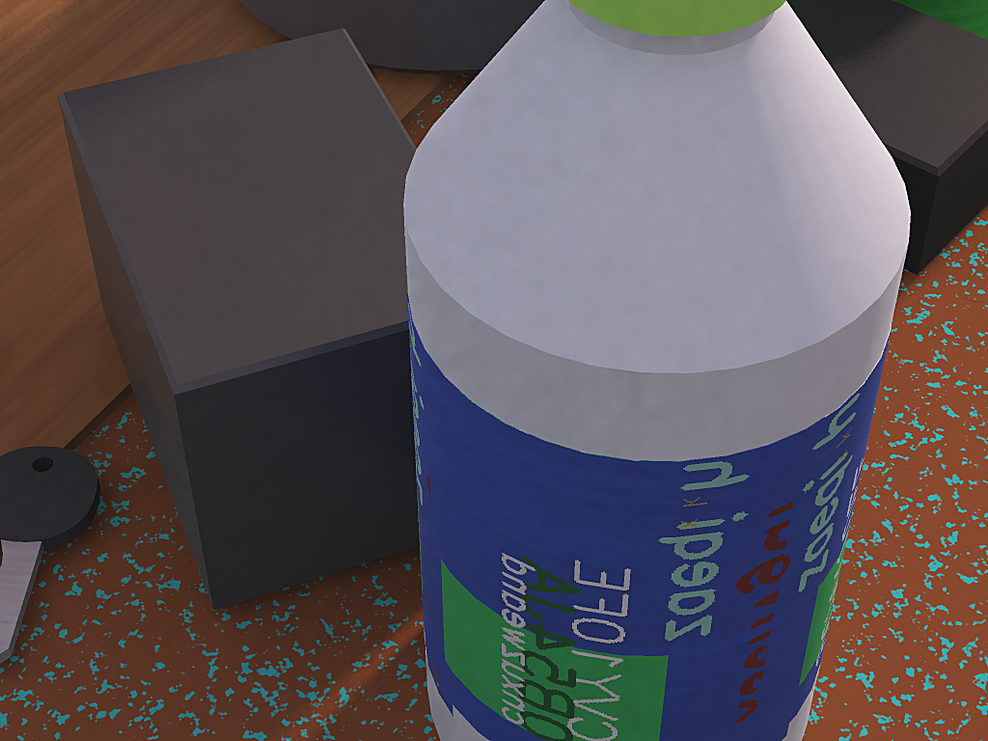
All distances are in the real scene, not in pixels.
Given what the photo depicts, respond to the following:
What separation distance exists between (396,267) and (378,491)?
0.140 feet

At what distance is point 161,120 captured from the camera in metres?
0.340

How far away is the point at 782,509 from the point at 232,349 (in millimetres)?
98

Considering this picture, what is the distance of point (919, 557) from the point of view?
0.345 m

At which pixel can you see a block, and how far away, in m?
(260, 301), 0.305 m

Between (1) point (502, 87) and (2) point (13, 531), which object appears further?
(2) point (13, 531)

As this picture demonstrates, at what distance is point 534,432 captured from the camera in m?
0.236

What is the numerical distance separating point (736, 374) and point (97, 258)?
0.585 feet

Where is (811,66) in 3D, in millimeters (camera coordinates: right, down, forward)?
(39, -38, 226)

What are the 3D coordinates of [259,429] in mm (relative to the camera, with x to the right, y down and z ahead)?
(-39, 10, 304)

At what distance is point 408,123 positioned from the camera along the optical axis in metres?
0.440

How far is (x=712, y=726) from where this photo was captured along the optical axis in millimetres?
280

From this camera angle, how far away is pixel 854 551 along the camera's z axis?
34.6cm

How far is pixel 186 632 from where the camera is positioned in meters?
0.333

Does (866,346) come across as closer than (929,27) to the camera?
Yes

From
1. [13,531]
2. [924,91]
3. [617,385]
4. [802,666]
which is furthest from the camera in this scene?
[924,91]

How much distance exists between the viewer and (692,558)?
248 mm

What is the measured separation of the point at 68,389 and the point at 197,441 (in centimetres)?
8.2
